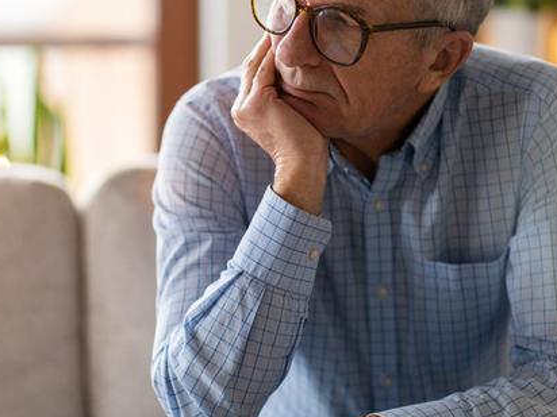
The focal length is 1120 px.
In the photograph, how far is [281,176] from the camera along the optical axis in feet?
4.38

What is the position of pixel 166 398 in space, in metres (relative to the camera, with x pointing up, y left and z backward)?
(-0.23, 0.13, -1.34)

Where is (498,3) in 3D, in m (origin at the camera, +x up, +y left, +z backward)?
(0.49, -0.52, -2.69)

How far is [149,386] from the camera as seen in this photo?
1.68 m

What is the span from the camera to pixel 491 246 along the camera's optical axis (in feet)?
4.83

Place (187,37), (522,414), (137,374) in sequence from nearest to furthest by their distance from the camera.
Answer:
(522,414), (137,374), (187,37)

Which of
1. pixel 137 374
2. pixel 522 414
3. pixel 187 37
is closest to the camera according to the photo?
pixel 522 414

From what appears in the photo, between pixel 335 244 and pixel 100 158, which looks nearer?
pixel 335 244

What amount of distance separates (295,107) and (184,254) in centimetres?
23

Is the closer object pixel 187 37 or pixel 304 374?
pixel 304 374

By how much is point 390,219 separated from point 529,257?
181 millimetres

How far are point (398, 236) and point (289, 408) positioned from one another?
282 mm

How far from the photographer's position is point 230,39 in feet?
8.84

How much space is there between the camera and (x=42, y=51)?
3.16 meters

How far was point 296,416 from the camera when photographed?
1.54m

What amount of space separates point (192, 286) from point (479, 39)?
1.59m

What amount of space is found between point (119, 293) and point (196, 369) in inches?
16.5

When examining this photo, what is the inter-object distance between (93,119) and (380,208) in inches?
74.8

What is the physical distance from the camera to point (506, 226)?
1467 mm

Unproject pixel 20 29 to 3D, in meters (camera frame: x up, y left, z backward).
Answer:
(0.52, 0.74, -3.17)

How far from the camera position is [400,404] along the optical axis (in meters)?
1.51

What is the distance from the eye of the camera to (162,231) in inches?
56.2
